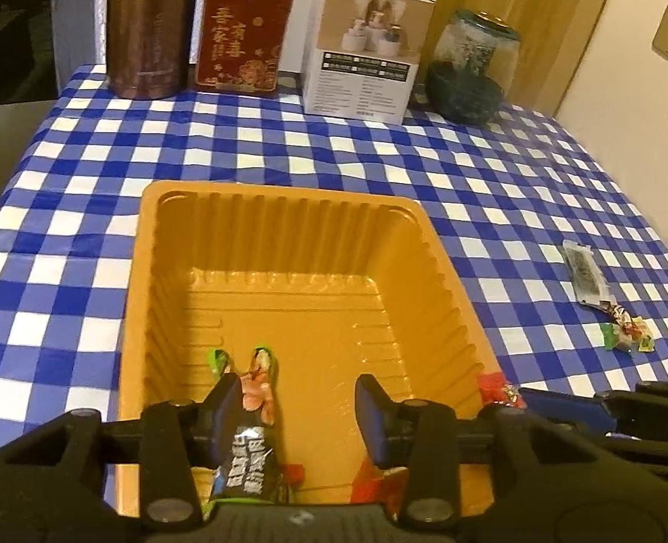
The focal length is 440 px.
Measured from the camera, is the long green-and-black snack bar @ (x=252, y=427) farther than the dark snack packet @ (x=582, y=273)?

nope

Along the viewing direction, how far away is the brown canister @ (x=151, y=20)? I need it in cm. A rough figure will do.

Its depth is about 43 centimeters.

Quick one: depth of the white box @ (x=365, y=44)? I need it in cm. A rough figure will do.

Depth: 49 centimeters.

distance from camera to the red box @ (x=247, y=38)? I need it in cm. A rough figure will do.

48 centimeters or so.

